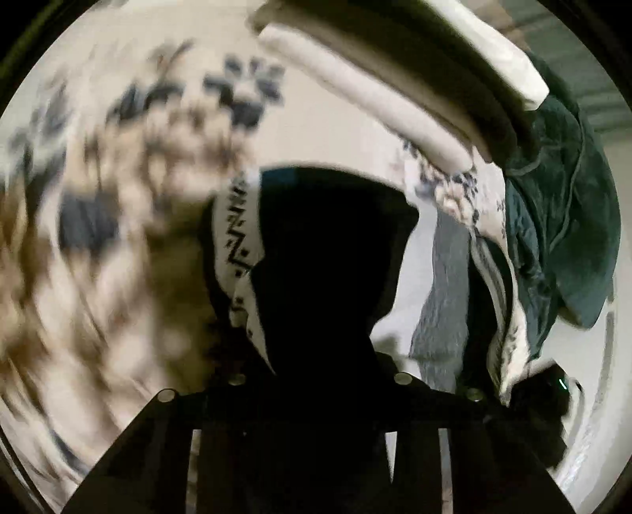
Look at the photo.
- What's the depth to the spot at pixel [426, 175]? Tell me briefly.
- 25.4 cm or so.
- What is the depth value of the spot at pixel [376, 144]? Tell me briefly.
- Approximately 22.7 cm.
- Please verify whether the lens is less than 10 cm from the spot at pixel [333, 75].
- nope
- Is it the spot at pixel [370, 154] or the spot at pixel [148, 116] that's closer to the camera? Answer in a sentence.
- It's the spot at pixel [148, 116].
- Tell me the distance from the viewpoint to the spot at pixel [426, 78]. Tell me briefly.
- Estimated at 15.6 cm.
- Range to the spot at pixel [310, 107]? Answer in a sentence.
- It's about 18.9 cm away.
